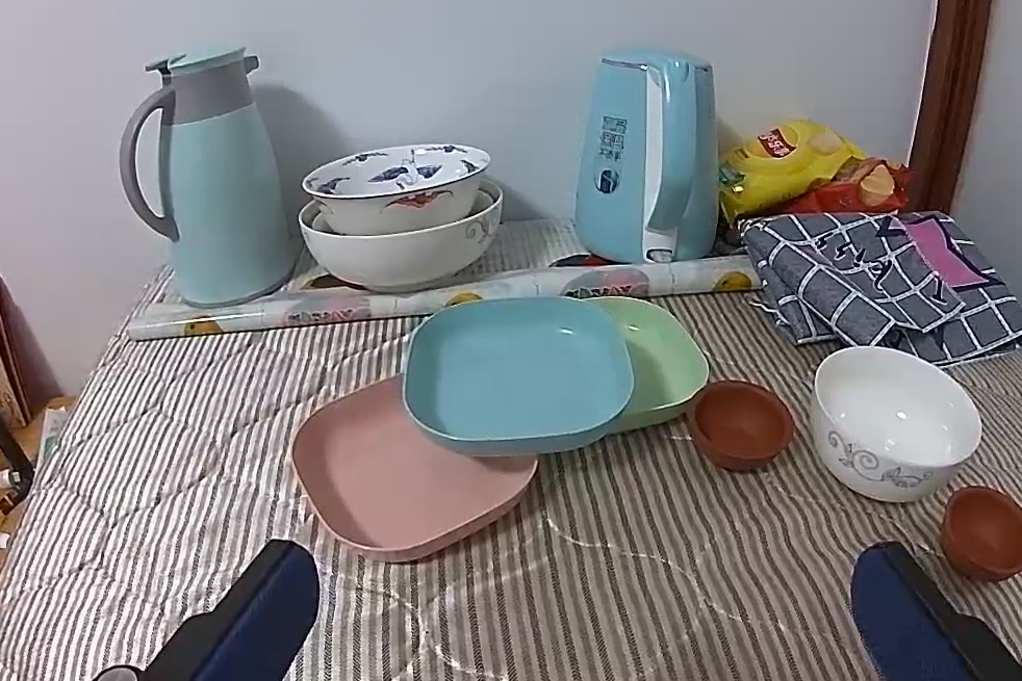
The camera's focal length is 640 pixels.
Q: Is the blue kettle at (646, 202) small enough across to fit between gripper fingers set to 0.2 metres? (yes/no)
A: Yes
Q: To end up at the pink plate at (380, 483), does the blue kettle have to move farther from the camera or closer to it?
A: Closer
Q: Which direction in the image, down or up, should the pink plate at (380, 483) be moved toward the light blue thermos jug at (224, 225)?
A: Up
Q: Which side of the image would the pink plate at (380, 483) move toward on its way to the blue kettle, the left or the right?
A: Right
Q: From the camera's view, to reach the green plate at (669, 366), which way must the pink plate at (380, 483) travel horizontally?
A: Right
Q: To place the blue kettle at the light blue thermos jug, which direction across the image would it travel, left or right?
A: Left
Q: Looking at the picture, is the light blue thermos jug down or up from the green plate at (669, 366)? Just say which.
A: Up
